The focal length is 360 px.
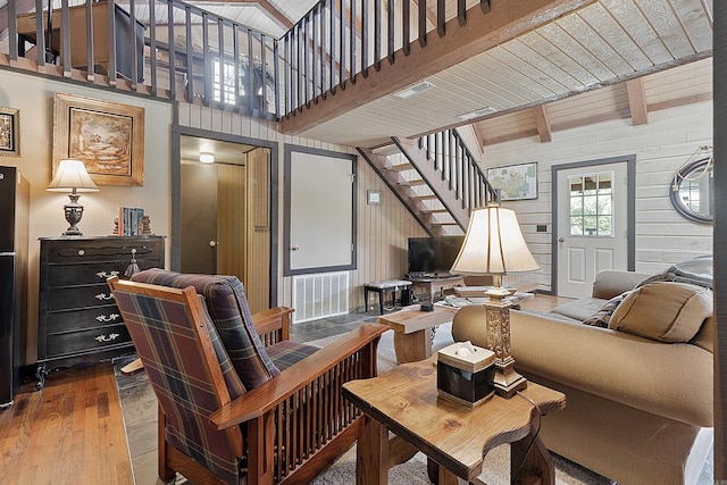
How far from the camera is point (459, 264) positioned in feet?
4.44

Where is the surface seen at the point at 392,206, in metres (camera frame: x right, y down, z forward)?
(0.44, -0.55, 5.47)

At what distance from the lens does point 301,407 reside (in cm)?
141

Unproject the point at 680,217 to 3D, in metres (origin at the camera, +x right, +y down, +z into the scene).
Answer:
(3.94, -0.31, 4.48)

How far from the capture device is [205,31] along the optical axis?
3498mm

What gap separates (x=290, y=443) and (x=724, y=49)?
1.57m

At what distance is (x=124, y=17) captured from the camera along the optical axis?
3.37 m

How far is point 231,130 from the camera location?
3.93 meters

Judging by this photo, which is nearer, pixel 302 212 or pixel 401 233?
pixel 302 212

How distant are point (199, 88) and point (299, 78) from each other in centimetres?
234

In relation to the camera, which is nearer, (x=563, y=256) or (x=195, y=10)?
(x=195, y=10)

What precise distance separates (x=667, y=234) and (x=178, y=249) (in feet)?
19.0

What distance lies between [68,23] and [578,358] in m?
4.18

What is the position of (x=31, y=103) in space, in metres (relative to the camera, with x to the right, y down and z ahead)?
(-2.66, -1.11, 2.89)

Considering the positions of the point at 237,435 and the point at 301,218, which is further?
the point at 301,218

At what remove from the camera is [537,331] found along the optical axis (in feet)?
5.23

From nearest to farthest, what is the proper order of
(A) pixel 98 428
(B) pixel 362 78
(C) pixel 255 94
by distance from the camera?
1. (A) pixel 98 428
2. (B) pixel 362 78
3. (C) pixel 255 94

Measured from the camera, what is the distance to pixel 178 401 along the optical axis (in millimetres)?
1310

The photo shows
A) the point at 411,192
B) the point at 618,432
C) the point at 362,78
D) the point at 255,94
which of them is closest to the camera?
the point at 618,432

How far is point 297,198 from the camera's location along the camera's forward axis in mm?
4422

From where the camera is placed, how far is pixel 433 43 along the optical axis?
247 cm

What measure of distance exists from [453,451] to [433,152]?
4666 millimetres

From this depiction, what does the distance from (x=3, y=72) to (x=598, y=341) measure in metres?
4.31
